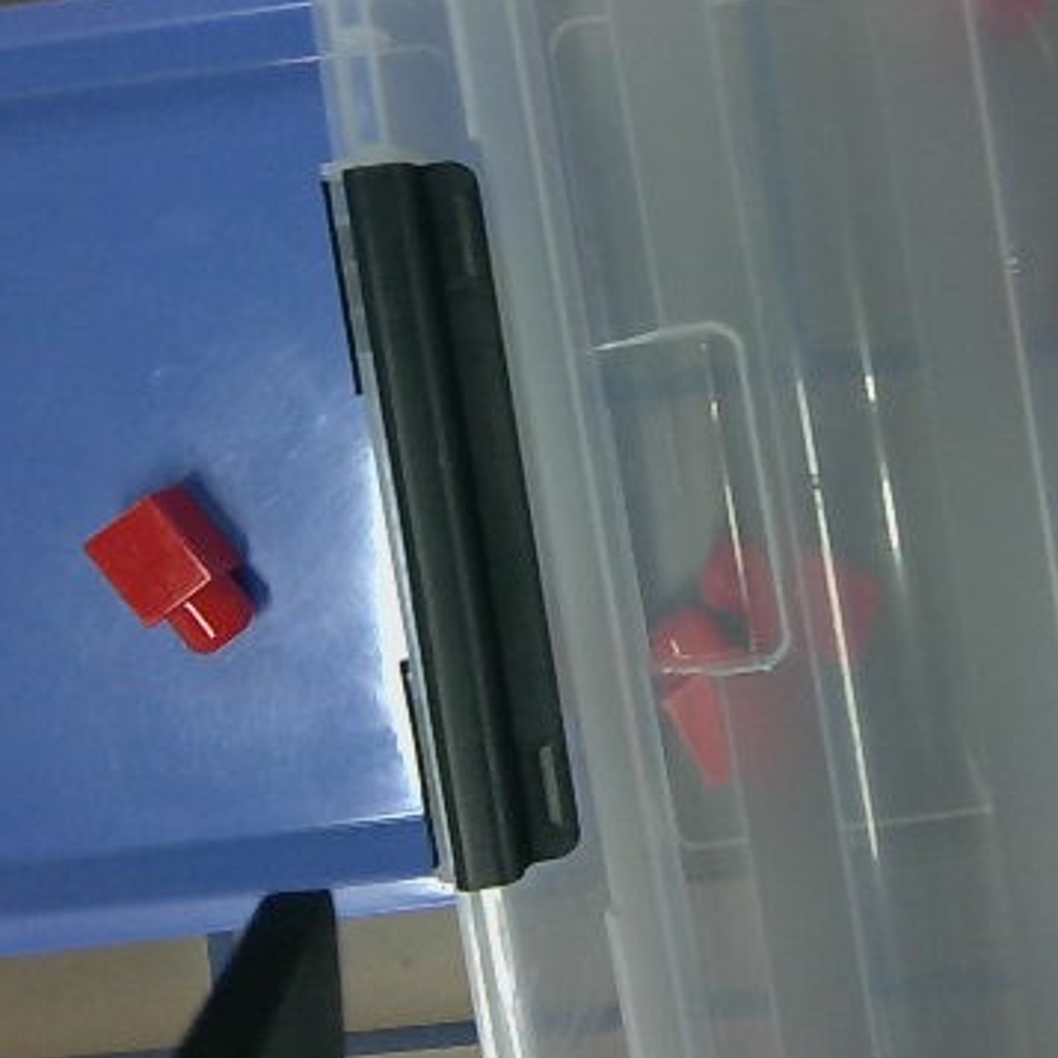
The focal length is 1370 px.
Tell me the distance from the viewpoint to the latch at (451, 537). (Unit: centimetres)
Approximately 32.5 cm.
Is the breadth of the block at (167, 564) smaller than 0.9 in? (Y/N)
N
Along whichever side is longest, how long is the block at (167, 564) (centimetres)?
Approximately 5.9 cm.
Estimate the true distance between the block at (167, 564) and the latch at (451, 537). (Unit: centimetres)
The distance is about 19.5 cm.
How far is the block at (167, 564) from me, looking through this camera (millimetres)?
Around 477 mm.
